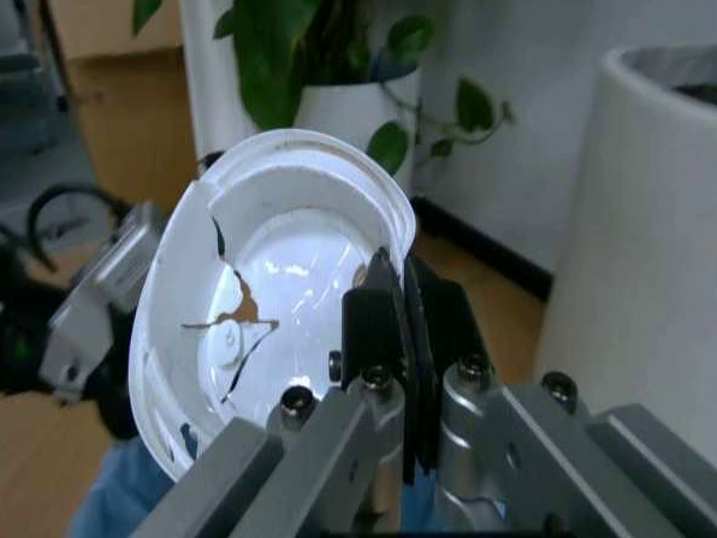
### Of the surface at (510, 282) and the surface at (88, 473), which one is farther from the camera?
1) the surface at (510, 282)
2) the surface at (88, 473)
1

### Of the surface at (525, 350) and the surface at (131, 68), which one is farther from the camera?
1) the surface at (525, 350)
2) the surface at (131, 68)
2

### Of the surface at (681, 392) and the surface at (485, 242), which one is farther from the camera?
1) the surface at (485, 242)
2) the surface at (681, 392)
1

